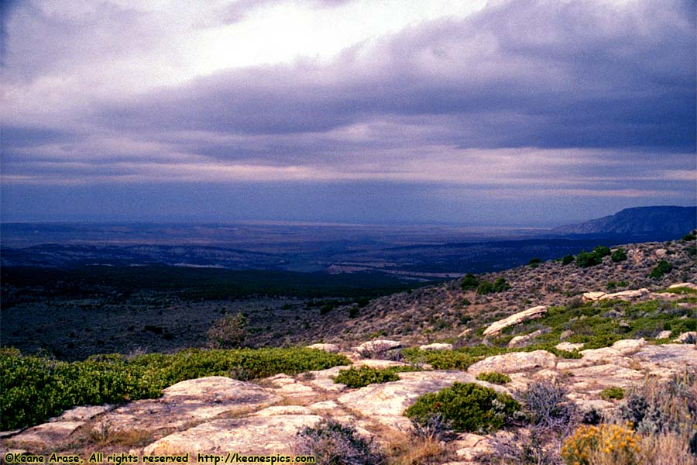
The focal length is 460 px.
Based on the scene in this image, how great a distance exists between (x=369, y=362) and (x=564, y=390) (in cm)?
471

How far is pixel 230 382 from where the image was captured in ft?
28.7

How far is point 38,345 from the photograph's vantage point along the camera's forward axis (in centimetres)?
3788

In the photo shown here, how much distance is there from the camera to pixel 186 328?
44531 mm

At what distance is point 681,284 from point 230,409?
27.1 meters

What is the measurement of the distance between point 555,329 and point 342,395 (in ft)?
44.7

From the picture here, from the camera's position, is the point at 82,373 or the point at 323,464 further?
the point at 82,373

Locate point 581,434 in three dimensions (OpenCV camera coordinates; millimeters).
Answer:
(2495, 2155, 4941)

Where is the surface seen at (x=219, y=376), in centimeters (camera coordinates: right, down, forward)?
(-261, 291, 937)

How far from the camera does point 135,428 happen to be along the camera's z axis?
251 inches

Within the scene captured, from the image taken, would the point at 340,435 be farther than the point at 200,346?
No

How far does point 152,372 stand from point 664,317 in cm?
1656

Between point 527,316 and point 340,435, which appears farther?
point 527,316

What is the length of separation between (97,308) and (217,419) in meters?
58.9

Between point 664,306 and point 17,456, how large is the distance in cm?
2056

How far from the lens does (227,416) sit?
22.2 ft

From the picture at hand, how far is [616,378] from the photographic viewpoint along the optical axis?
8922 mm

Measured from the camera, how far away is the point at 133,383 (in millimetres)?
8070

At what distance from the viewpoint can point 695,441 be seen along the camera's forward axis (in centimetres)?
521

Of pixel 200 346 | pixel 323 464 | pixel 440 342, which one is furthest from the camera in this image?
pixel 200 346

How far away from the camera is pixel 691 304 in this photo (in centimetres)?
1803

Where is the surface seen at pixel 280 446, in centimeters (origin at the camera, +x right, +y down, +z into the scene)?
(-82, 261, 563)

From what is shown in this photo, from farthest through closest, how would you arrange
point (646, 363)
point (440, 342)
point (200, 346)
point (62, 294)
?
1. point (62, 294)
2. point (200, 346)
3. point (440, 342)
4. point (646, 363)
